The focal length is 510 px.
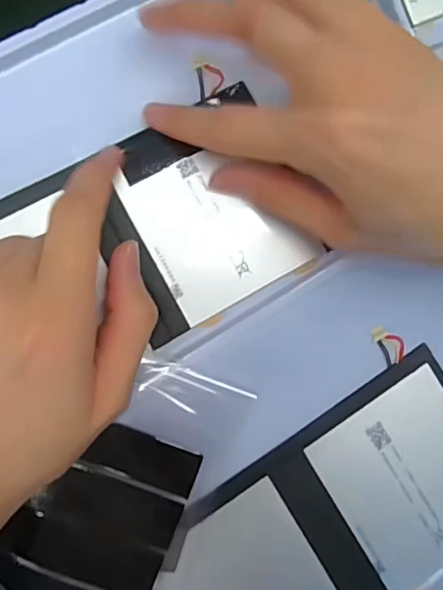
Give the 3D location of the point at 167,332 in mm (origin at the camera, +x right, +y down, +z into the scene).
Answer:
(-24, 16, 238)

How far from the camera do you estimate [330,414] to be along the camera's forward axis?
0.245 metres

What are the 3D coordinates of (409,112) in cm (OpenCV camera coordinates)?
(6.6, -6.4, 17.2)

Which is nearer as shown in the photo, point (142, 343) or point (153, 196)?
point (142, 343)

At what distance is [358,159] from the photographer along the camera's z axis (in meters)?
0.175

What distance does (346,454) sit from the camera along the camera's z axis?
0.807ft

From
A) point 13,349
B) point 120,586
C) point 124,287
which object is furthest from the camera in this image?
point 120,586

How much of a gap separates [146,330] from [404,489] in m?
0.144

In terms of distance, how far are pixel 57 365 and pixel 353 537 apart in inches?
6.35

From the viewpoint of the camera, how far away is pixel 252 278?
24.0 cm

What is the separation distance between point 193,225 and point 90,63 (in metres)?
0.089

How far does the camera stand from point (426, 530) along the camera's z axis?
0.248 metres

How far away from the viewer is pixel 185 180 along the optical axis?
0.237 meters

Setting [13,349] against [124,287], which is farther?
[124,287]

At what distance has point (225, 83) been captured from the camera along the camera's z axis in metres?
0.239

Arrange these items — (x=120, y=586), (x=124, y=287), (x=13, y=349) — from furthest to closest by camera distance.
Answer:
(x=120, y=586) > (x=124, y=287) > (x=13, y=349)

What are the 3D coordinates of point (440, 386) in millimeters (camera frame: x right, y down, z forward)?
(107, 44, 249)

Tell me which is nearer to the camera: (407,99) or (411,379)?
(407,99)

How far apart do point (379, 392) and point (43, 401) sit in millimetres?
152

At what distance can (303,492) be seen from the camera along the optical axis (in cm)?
24.4

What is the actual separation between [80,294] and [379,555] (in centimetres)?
18.4

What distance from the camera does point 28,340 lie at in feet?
0.562

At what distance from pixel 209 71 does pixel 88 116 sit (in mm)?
62
